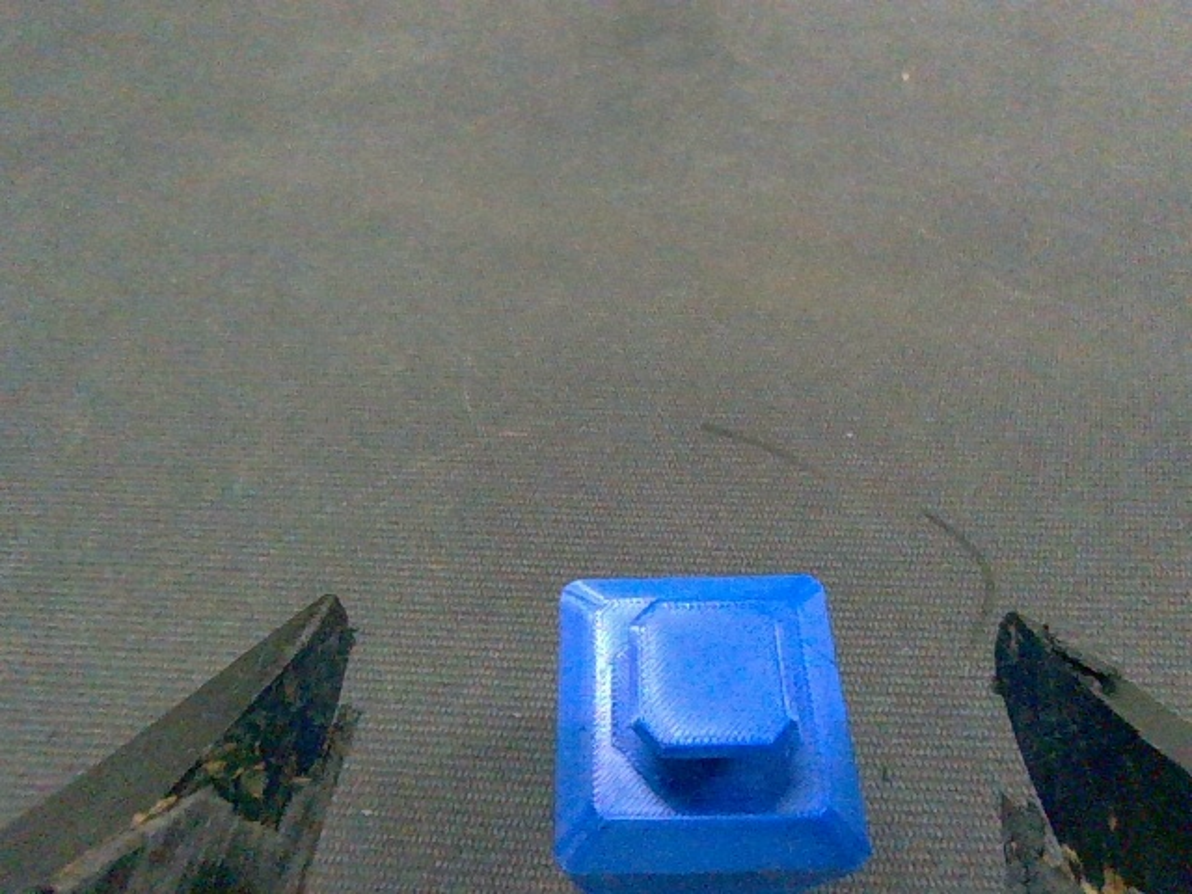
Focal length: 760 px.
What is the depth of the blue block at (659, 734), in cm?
11.2
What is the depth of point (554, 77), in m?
0.388
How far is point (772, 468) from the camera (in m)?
0.232
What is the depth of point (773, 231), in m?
0.304
